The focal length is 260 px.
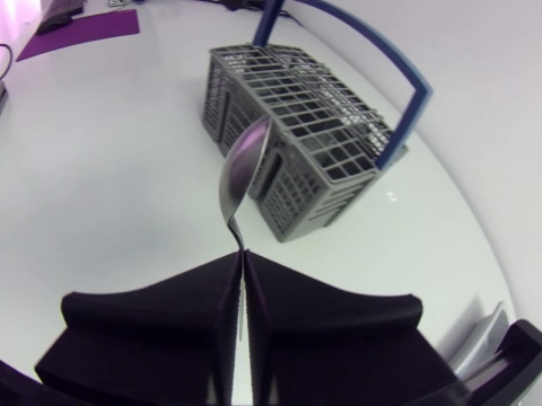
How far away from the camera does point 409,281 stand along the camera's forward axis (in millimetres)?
313

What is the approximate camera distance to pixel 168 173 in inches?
11.52

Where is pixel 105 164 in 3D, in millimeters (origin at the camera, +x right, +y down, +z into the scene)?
(-205, -47, 269)

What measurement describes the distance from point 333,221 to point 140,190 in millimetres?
232

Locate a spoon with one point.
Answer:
(242, 175)

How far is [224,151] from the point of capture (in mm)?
323

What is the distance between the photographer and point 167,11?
23.04 inches

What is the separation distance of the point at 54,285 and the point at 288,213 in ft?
0.829

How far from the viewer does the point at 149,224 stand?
25.1 centimetres

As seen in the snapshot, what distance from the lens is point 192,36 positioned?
508 mm

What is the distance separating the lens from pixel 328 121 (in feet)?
0.777

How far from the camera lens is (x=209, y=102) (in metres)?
0.314

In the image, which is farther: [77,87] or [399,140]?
[77,87]

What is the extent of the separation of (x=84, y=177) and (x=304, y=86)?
282 millimetres

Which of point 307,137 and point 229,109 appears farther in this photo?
point 229,109

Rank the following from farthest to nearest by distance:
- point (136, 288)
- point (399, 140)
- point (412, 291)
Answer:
point (412, 291)
point (136, 288)
point (399, 140)

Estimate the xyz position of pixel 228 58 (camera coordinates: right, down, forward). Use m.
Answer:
(-0.046, -0.169, 0.262)

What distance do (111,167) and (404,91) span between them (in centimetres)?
67.0
